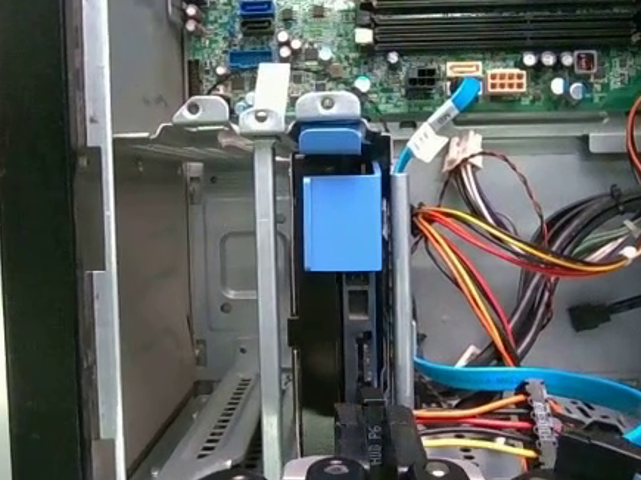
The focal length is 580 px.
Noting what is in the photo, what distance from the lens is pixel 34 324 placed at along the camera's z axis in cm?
14.9

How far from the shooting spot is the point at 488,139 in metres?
0.30

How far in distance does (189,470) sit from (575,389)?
0.13 metres

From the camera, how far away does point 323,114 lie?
0.505ft

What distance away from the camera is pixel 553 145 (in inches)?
11.84

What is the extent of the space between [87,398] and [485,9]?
0.25 m

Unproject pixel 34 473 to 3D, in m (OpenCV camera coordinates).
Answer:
(-0.073, 0.059, 0.153)

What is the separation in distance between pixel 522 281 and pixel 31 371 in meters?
0.20

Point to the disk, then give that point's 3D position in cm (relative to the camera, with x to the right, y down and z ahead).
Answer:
(342, 226), at (0.6, -0.4, 15.9)

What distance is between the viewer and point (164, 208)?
0.28m

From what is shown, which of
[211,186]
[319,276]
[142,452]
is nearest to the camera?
[319,276]

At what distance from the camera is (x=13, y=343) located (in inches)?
5.88

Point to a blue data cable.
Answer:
(556, 385)

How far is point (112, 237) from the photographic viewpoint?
154 mm

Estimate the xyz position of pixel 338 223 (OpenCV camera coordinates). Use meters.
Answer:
(0.005, -0.005, 0.159)

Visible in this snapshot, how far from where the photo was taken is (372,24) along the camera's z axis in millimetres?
282

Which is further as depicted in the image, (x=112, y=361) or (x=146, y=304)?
(x=146, y=304)

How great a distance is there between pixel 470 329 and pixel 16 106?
0.24 m

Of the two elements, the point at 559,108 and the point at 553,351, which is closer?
the point at 559,108
